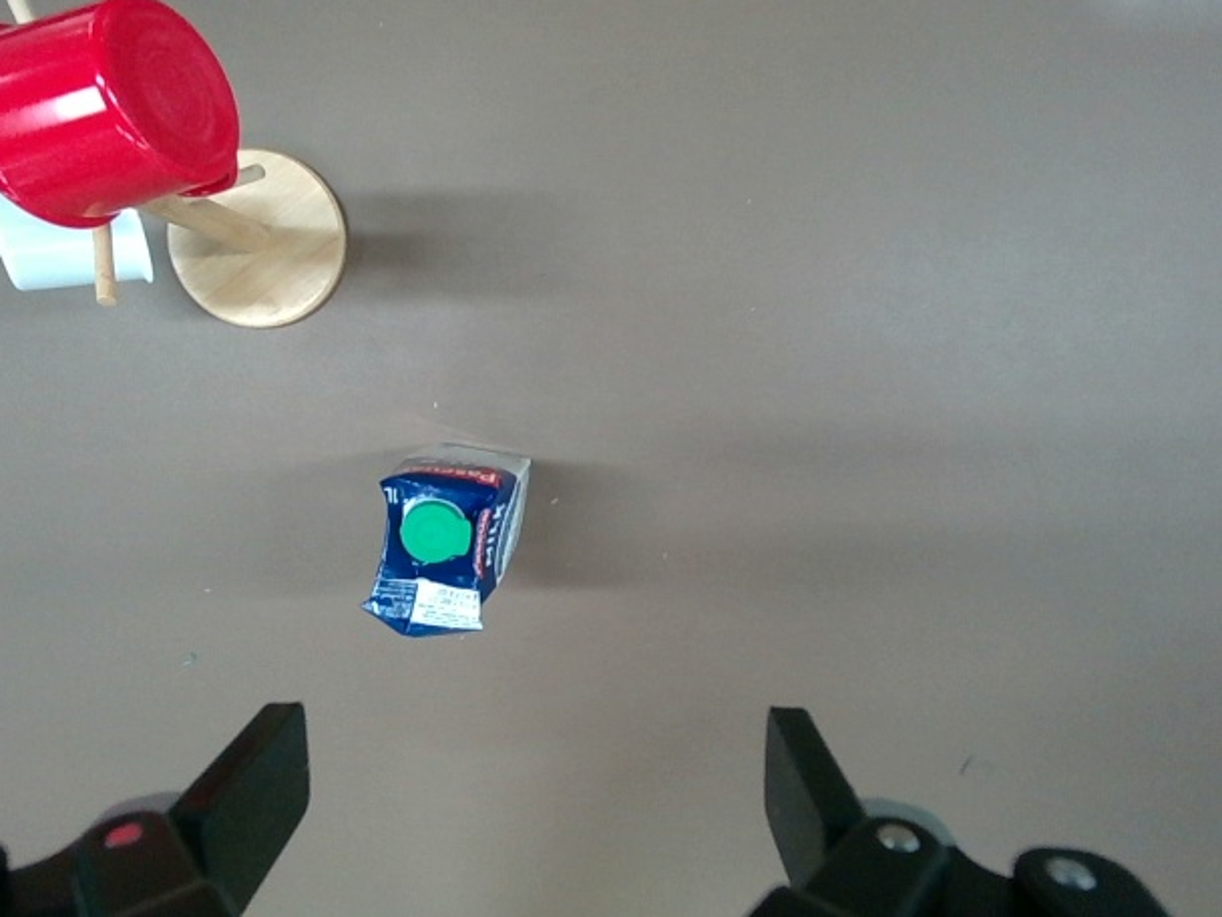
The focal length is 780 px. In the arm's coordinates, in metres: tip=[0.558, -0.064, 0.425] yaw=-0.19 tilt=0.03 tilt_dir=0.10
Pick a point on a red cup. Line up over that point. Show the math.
Red cup: at (93, 109)
Spot straight below the gripper: (555, 496)
Gap right in the picture: about -0.150 m
Gap up in the picture: about 0.177 m
Picture right, in the arm's axes = (cos(yaw), sin(yaw)) = (cos(-0.19), sin(-0.19)) = (0.982, -0.189)
Picture up, in the arm's axes = (-sin(yaw), cos(yaw)) = (0.189, 0.982)
Move = gap right * picture right + gap up * picture up = -0.150 * (0.982, -0.189) + 0.177 * (0.189, 0.982) = (-0.114, 0.202) m
Goal = tip + move = (0.558, -0.064) + (-0.114, 0.202) = (0.444, 0.138) m
Length of the move = sqrt((-0.114)^2 + 0.202^2) = 0.232 m
Lined up already (within 0.02 m)? 0.232 >= 0.02, so no
